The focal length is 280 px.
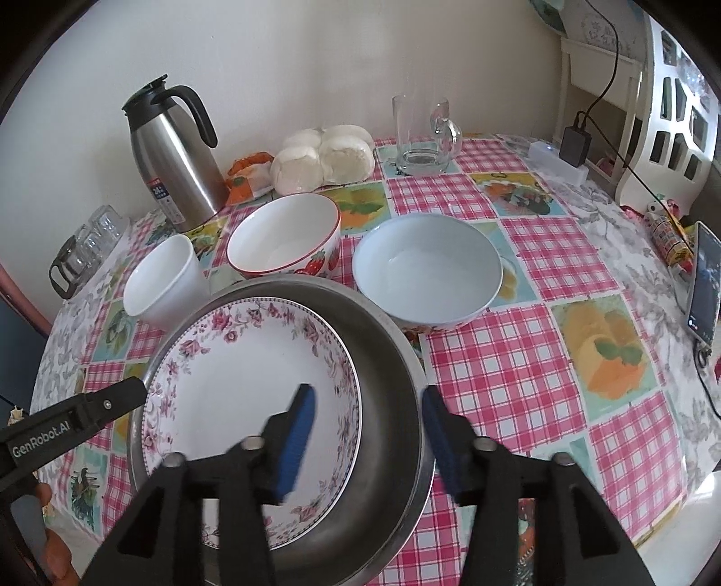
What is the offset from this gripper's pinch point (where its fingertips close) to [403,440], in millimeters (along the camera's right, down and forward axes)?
(20, 31, 11)

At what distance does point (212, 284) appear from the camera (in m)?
0.30

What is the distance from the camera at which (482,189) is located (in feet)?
1.08

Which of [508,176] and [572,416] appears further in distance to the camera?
[508,176]

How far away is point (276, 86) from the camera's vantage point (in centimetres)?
37.3

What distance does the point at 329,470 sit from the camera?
0.14m

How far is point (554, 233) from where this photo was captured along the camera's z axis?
27.1cm

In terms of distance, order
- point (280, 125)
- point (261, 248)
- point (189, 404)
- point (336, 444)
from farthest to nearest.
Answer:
point (280, 125)
point (261, 248)
point (189, 404)
point (336, 444)

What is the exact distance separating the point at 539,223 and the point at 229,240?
1.168 feet

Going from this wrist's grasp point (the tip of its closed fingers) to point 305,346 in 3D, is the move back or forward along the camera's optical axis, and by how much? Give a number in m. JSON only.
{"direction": "forward", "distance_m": 0.063}

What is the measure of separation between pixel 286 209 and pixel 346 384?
0.681 feet

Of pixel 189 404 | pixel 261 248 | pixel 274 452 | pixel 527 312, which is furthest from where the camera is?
pixel 261 248

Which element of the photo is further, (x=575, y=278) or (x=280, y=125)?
(x=280, y=125)

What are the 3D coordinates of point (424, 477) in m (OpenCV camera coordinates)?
(0.028, 0.076, 0.115)

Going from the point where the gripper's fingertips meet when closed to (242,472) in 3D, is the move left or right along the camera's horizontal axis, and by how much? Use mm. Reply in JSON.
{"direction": "left", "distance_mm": 35}

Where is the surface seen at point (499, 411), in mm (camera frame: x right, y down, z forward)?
(101, 71, 184)

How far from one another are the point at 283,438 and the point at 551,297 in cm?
26.2

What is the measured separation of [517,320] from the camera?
22.1 centimetres

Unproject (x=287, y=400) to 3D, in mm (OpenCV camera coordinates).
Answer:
(-56, 59, 187)

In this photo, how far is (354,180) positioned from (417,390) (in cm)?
32.8

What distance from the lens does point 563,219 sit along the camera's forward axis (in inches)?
11.13

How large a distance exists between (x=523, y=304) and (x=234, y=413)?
0.27 meters

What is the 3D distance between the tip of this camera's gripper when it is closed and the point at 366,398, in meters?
0.04

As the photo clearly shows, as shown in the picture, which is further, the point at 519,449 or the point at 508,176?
the point at 508,176

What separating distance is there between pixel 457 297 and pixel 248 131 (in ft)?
1.76

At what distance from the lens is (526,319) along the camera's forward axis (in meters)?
0.22

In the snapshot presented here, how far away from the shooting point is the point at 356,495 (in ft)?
0.46
